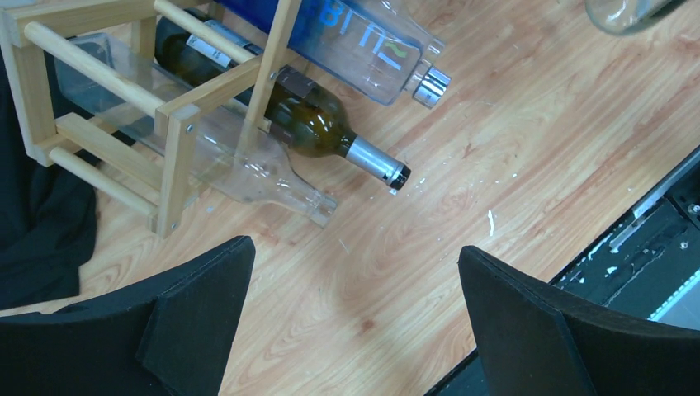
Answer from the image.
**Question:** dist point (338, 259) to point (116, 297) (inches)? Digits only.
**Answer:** 14.9

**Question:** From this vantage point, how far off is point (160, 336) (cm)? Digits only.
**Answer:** 8.1

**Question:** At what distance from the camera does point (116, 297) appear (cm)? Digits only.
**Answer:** 8.2

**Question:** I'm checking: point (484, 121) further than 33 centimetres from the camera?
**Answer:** Yes.

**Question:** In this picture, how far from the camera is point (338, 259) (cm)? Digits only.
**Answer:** 45.5

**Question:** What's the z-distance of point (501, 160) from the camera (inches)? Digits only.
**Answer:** 18.7

